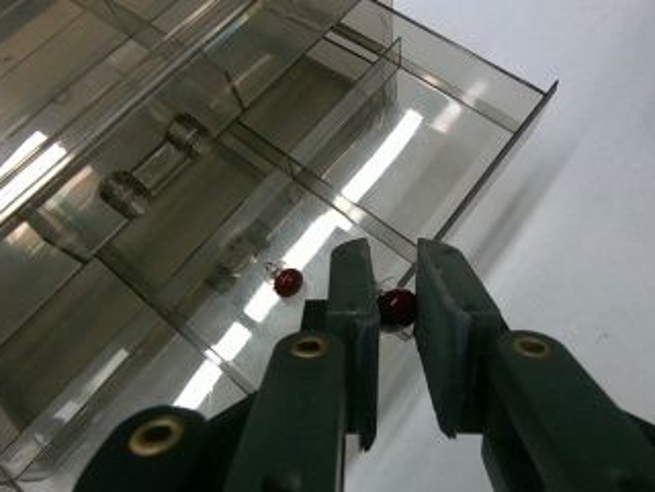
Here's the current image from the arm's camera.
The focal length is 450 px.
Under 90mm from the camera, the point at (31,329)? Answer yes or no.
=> No.
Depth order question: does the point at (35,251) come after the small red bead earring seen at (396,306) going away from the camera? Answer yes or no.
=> Yes.
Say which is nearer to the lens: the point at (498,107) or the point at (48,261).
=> point at (48,261)
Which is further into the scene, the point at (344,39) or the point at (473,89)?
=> point at (344,39)
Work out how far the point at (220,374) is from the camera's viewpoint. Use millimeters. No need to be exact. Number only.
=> 194
